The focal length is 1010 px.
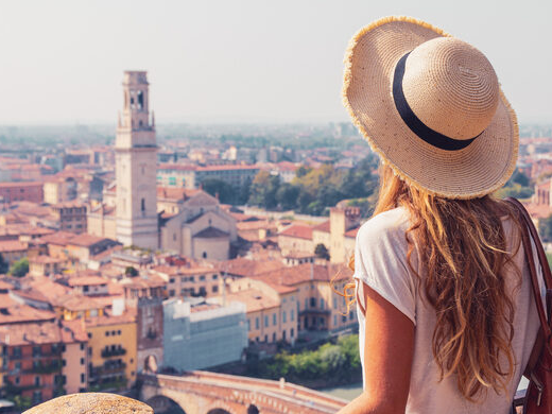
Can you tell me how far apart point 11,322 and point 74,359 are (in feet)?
4.09

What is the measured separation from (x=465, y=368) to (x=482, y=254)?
0.08 metres

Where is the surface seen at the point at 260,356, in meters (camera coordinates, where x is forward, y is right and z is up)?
(18.92, -0.29, -2.80)

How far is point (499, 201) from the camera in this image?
76cm

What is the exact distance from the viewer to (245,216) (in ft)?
126

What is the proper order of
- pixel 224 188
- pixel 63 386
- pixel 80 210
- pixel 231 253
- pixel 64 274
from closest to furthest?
1. pixel 63 386
2. pixel 64 274
3. pixel 231 253
4. pixel 80 210
5. pixel 224 188

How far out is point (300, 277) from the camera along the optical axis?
2132 centimetres

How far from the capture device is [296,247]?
29.0 meters

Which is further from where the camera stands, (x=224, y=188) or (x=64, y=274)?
(x=224, y=188)

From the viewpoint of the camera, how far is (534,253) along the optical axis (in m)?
0.75

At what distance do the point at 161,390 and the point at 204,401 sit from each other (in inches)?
53.8

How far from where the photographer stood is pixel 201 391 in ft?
49.8

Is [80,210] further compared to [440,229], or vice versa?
[80,210]

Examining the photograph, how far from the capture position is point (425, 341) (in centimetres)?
70

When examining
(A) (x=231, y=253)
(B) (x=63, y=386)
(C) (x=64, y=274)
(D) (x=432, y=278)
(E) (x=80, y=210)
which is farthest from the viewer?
(E) (x=80, y=210)

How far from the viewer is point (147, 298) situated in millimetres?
17159

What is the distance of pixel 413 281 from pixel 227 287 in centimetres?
2097

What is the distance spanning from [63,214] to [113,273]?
11766 mm

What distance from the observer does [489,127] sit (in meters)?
0.82

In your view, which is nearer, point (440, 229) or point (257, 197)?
point (440, 229)

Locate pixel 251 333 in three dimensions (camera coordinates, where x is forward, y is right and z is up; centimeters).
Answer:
(1918, -47, -241)

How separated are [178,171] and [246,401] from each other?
33.1 metres

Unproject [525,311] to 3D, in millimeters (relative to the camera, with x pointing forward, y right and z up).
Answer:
(754, 190, -79)
